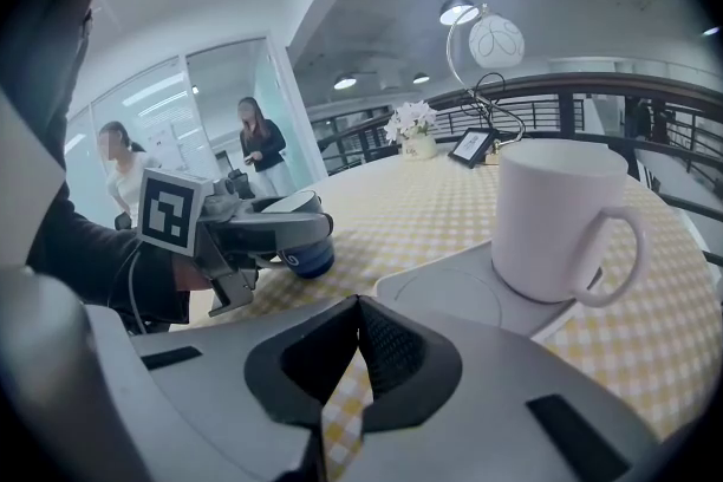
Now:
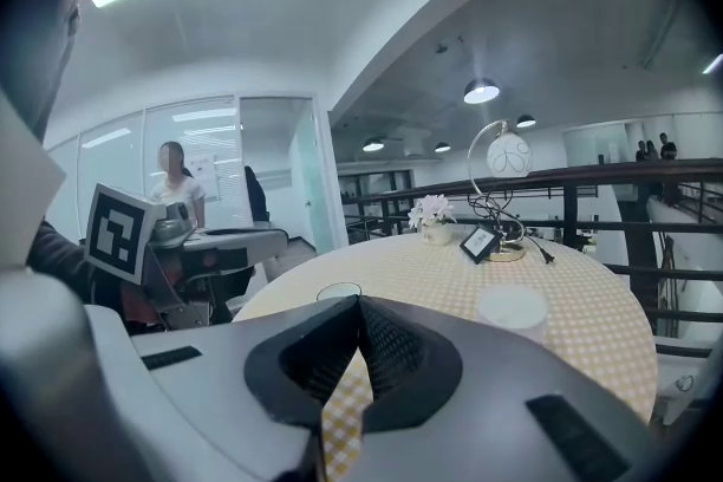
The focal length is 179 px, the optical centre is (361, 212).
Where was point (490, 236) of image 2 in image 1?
[483, 136]
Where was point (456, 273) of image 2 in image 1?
[448, 182]
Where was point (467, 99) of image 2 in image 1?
[443, 20]
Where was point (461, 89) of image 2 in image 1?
[436, 10]
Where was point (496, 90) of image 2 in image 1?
[475, 9]
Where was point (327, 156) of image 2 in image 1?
[293, 97]
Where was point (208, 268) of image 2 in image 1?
moved
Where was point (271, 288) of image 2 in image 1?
hidden
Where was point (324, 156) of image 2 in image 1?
[289, 97]
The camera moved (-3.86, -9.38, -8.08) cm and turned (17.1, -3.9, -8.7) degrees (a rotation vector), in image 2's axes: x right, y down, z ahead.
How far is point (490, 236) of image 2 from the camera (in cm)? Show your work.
Match in image 1: (483, 136)
Lens distortion: too large to triangulate
Depth ≈ 45.4 cm
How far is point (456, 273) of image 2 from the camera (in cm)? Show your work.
Match in image 1: (448, 182)
Lens distortion: too large to triangulate
Depth ≈ 42.5 cm
